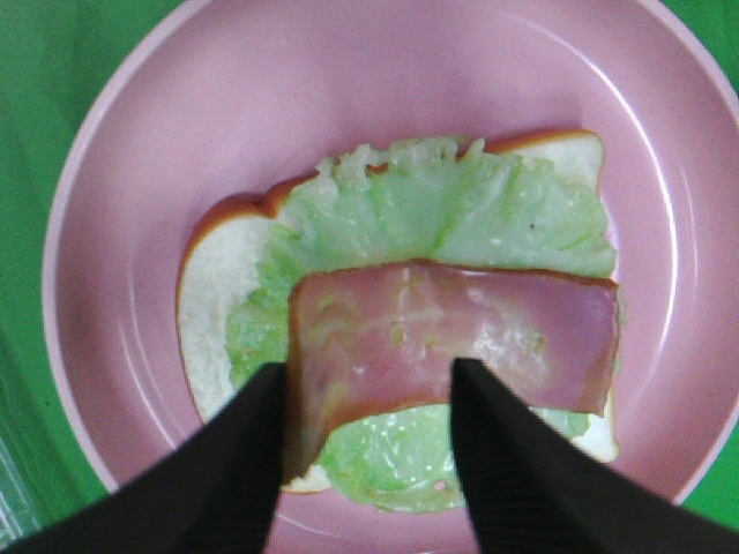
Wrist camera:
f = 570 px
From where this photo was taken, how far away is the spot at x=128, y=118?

around 148 mm

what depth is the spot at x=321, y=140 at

around 173 mm

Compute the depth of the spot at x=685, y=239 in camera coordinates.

around 185 mm

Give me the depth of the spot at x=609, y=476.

around 76 mm

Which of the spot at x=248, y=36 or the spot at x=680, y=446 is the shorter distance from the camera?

the spot at x=248, y=36

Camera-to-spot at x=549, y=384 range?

around 172 mm

